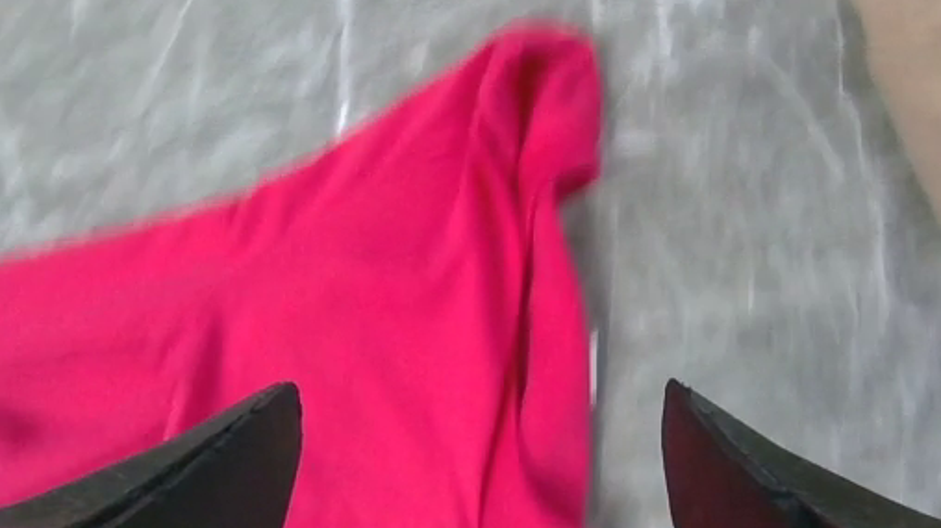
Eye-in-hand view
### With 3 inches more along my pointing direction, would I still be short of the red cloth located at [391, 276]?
yes

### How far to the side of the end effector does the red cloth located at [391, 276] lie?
0.043 metres to the left

